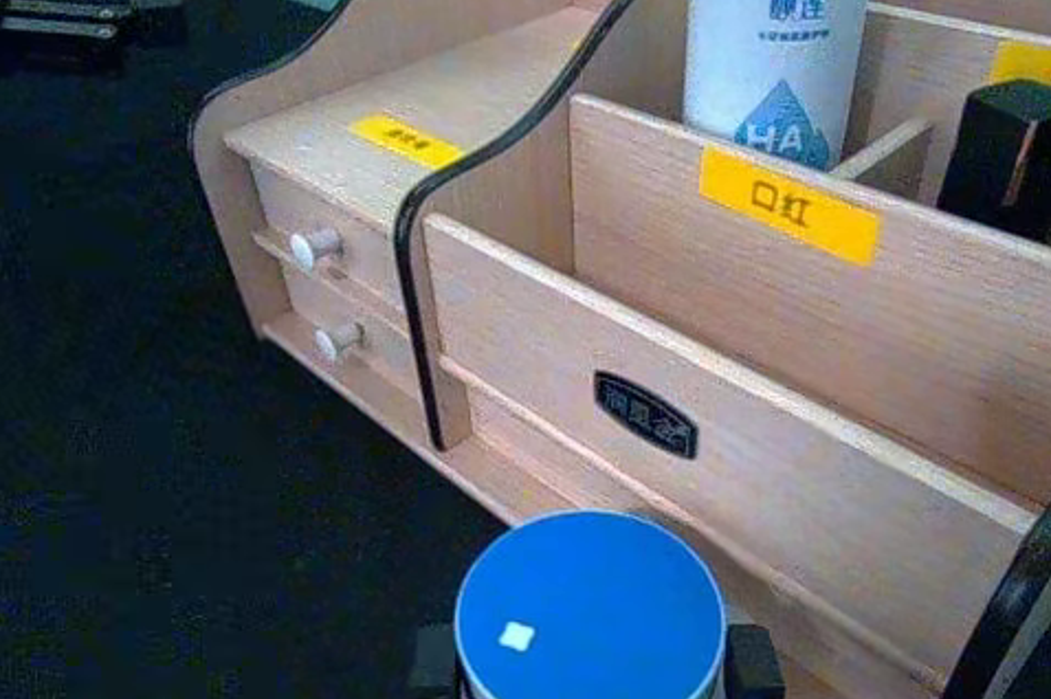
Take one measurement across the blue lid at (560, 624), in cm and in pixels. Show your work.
Physical span ≈ 4.7 cm
Opposite edges: (456, 624), (724, 624)
Apparent span = 724 - 456 = 268 px
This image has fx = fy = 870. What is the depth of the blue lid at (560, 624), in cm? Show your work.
Depth = focal length · physical span / apparent span = 870 · 4.7 / 268 = 15.3 cm
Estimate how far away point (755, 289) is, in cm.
23.2
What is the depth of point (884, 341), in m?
0.210
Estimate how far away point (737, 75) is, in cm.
21.5
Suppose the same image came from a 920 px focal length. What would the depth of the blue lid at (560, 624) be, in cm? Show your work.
Depth = focal length · physical span / apparent span = 920 · 4.7 / 268 = 16.1 cm
